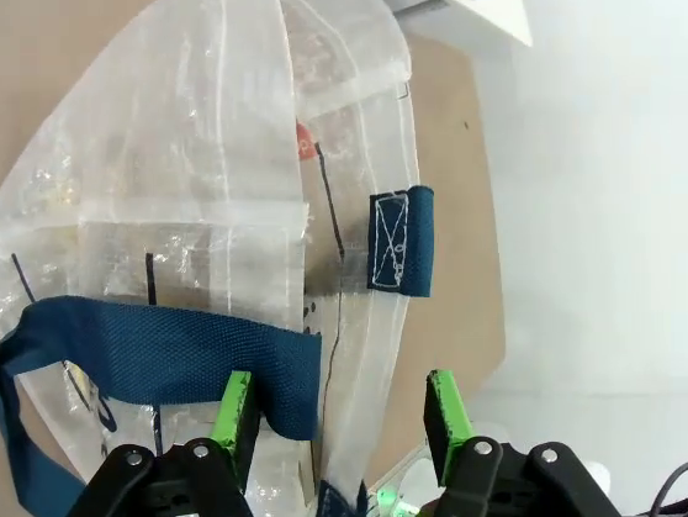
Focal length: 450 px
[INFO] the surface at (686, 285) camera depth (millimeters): 1048
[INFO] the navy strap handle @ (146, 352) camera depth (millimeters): 140
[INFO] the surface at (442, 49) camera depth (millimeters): 679
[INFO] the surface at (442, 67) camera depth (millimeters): 673
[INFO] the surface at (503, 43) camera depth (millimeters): 1305
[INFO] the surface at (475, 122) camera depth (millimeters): 752
